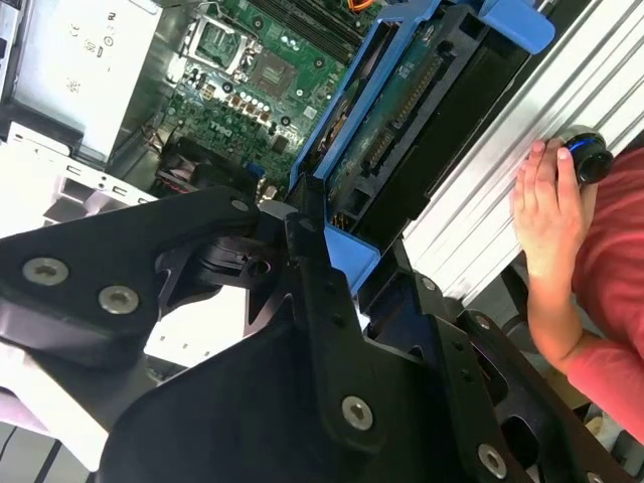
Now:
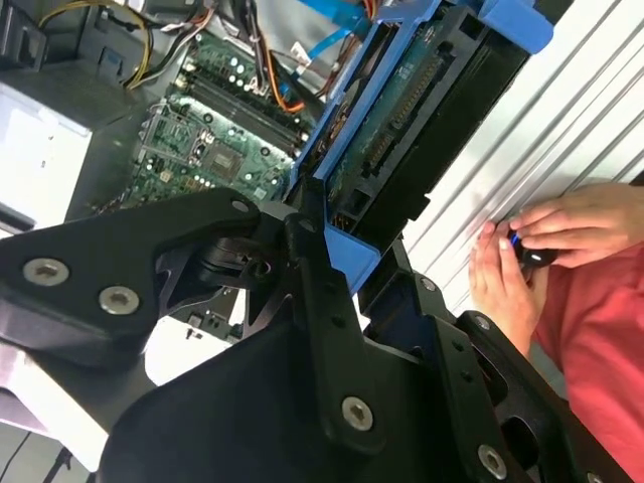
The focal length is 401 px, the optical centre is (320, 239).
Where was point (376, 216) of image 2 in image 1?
moved
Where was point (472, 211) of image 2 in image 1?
[522, 129]
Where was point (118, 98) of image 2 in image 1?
out of view
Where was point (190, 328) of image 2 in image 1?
hidden
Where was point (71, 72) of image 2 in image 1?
out of view
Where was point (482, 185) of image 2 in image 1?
[534, 100]
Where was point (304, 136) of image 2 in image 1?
hidden
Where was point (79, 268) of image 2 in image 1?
on the gripper
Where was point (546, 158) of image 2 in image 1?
[600, 68]
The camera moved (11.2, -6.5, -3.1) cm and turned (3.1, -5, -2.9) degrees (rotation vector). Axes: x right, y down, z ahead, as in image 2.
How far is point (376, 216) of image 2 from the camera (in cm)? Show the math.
Match in image 1: it moved, so can't triangulate
Depth by eye ≈ 13.0 cm
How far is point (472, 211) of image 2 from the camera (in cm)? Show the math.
Match in image 1: (522, 129)
Lens distortion: small
With the camera's turn undone = (522, 129) rotated by (-3.1, 5, 2.9) degrees = (570, 159)
Shift in x = 570 − 472 = 98 px
Pixels from centre = 570 − 320 = 250 px
Depth = (focal length × move right − pixels from centre × move ahead) / shift = (401 × 11.2 − 250 × (-3.1)) / 98 = (4491.2 − (-775)) / 98 = 5266.2 / 98 = 53.7 cm
